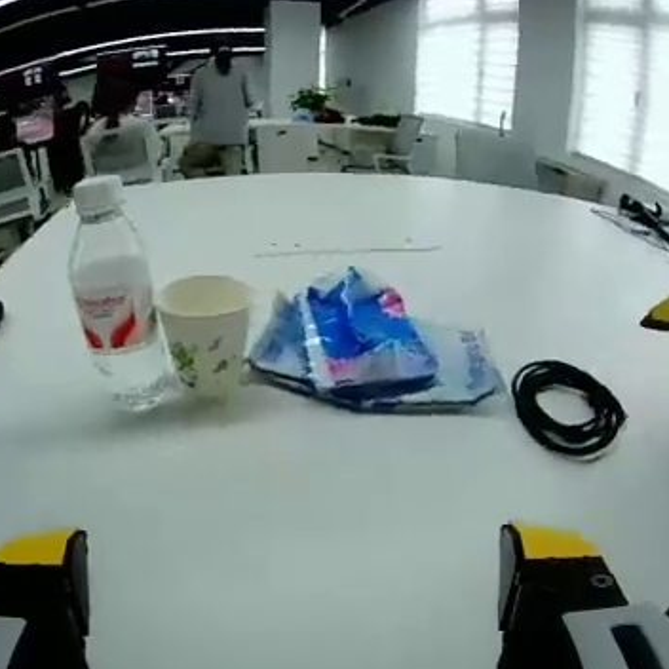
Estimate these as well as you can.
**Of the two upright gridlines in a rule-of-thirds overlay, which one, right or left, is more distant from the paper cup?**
right

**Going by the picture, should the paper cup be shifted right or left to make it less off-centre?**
right

